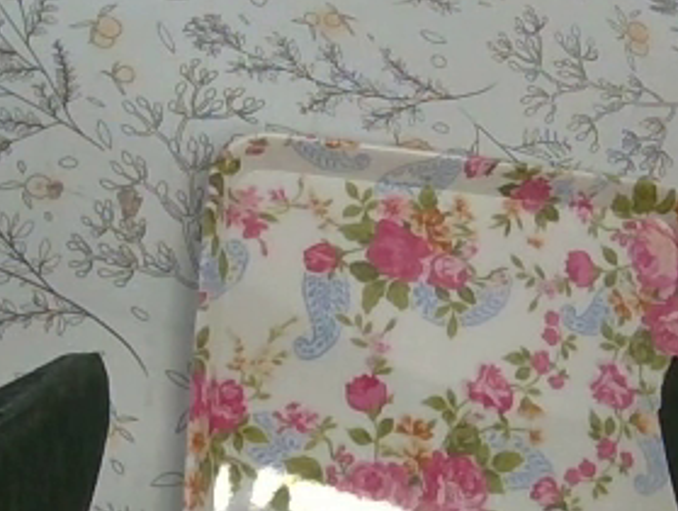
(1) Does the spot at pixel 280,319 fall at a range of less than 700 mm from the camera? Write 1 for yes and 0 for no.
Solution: 1
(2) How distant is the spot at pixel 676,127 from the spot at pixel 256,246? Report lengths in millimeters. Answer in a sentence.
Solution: Taking depth into account, the spot at pixel 256,246 and the spot at pixel 676,127 are 203 mm apart.
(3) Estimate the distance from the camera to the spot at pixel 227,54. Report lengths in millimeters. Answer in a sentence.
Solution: In camera coordinates, the spot at pixel 227,54 has a depth of 382 mm.
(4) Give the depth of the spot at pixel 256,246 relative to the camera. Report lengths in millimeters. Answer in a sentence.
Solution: The spot at pixel 256,246 appears at a camera distance of 361 mm.
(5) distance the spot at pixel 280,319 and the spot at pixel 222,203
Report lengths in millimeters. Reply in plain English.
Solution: Straight-line distance, the spot at pixel 280,319 to the spot at pixel 222,203: 48 mm.
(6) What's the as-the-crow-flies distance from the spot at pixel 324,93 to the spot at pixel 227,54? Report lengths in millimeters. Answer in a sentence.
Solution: The actual distance between the spot at pixel 324,93 and the spot at pixel 227,54 is close to 41 mm.
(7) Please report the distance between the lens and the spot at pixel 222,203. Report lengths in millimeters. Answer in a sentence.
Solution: The distance from the camera to the spot at pixel 222,203 is 354 mm.
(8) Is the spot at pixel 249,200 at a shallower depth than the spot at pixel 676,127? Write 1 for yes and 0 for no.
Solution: 1
